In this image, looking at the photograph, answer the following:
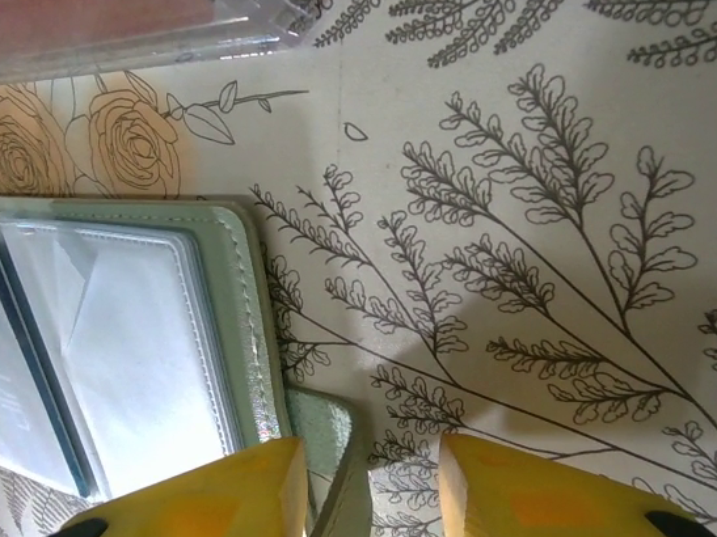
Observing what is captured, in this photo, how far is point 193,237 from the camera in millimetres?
99

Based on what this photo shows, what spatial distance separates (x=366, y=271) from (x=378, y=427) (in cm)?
3.5

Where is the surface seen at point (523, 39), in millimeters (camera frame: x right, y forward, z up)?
(21, 65, 30)

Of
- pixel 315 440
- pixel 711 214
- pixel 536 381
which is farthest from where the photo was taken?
pixel 315 440

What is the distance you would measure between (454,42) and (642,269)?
1.60 inches

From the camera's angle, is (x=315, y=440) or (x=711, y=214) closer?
(x=711, y=214)

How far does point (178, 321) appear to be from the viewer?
10.6 cm

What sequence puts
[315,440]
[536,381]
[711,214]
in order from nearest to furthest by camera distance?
1. [711,214]
2. [536,381]
3. [315,440]

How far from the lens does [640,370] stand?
0.245 ft

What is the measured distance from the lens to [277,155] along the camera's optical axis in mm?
90

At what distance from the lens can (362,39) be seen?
0.075 meters

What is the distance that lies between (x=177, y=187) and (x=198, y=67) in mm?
25

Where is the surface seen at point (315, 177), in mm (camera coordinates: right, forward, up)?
(-7, 88, 16)

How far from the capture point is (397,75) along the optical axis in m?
0.075

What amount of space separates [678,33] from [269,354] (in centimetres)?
8.5

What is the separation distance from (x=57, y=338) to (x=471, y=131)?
0.119 m

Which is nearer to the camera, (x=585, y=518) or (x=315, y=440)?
(x=585, y=518)

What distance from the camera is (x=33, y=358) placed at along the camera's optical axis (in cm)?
14.4

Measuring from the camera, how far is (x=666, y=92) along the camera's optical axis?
0.060 m

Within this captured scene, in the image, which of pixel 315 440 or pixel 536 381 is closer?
pixel 536 381

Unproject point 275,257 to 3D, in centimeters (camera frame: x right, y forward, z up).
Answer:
(-1.6, 9.9, 0.2)

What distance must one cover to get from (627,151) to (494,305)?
0.030 m

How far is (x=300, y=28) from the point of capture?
0.079 metres
